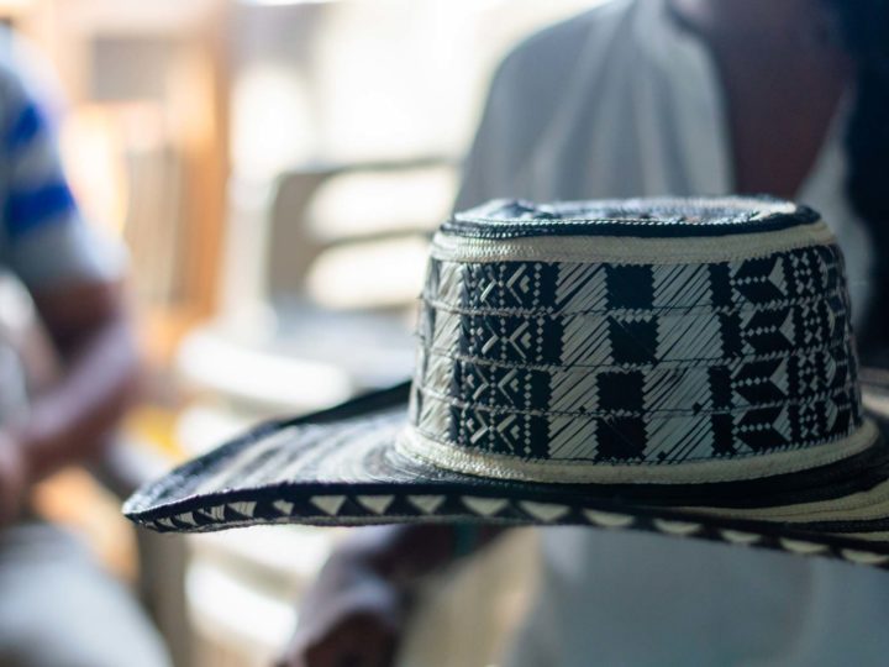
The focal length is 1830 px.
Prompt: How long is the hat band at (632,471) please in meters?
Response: 0.186 m

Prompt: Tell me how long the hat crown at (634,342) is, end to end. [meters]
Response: 0.169 m

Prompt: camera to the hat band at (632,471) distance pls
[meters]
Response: 0.715 m

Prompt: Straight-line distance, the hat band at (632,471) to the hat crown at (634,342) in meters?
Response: 0.051 m

